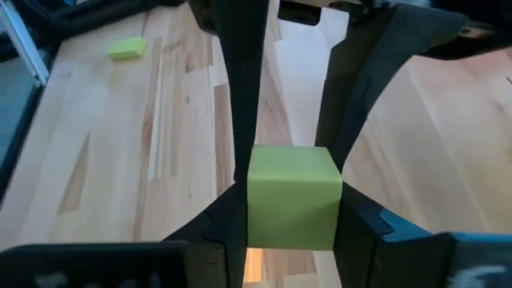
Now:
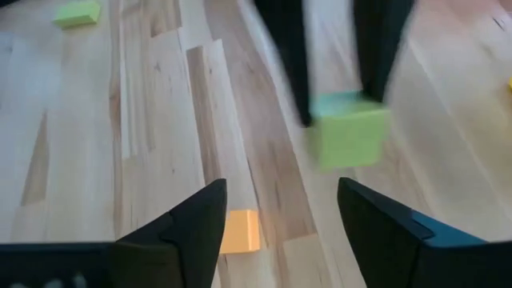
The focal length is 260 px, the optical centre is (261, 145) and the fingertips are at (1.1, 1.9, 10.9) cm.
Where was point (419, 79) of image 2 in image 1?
[428, 131]
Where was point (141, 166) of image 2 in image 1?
[162, 188]
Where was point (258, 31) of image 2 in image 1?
[280, 75]
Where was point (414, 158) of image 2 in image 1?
[417, 206]
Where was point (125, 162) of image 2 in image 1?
[149, 182]
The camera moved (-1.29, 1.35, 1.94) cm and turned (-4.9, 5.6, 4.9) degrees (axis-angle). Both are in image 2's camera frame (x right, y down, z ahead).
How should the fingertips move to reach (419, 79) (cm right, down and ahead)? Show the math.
Match in image 1: (428, 131)
Lens distortion: small
Corrected for the turn = (428, 131) rotated by (4.9, -5.6, -4.9) degrees = (393, 97)
Disparity in x = 393 - 419 = -26 px
Pixels from centre = 393 - 261 = 132 px
Depth = (focal length * move right - pixels from centre * move ahead) / disparity = (260 * (-1.29) - 132 * 1.94) / (-26) = (-335.4 - 256.08) / (-26) = -591.48 / (-26) = 22.7 cm
Right of the camera: about 14.0 cm
Down from the camera: about -5.8 cm
Offset = (right, down, depth) - fingertips = (14.0, -5.8, 22.7) - (1.1, 1.9, 10.9) = (12.9, -7.7, 11.8) cm
If I closed now, would that point be between the fingertips? no
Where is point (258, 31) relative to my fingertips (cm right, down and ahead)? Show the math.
Match in image 1: (280, 75)
Lens distortion: small
Corrected for the turn = (280, 75) rotated by (4.9, -5.6, -4.9) degrees = (248, 50)
Disparity in y = 50 - 31 = 19 px
Pixels from centre = 50 - 145 = -95 px
Depth = (focal length * move down - pixels from centre * move ahead) / disparity = (260 * 1.35 - (-95) * 1.94) / 19 = (351 - (-184.3)) / 19 = 535.3 / 19 = 28.2 cm
Right of the camera = (x - centre x) * depth / focal length = (258 - 261) * 28.2 / 260 = -0.3 cm
Down from the camera = (y - centre y) * depth / focal length = (31 - 145) * 28.2 / 260 = -12.4 cm
Offset = (right, down, depth) - fingertips = (-0.3, -12.4, 28.2) - (1.1, 1.9, 10.9) = (-1.4, -14.3, 17.3) cm
If I closed now, would that point be between the fingertips? no
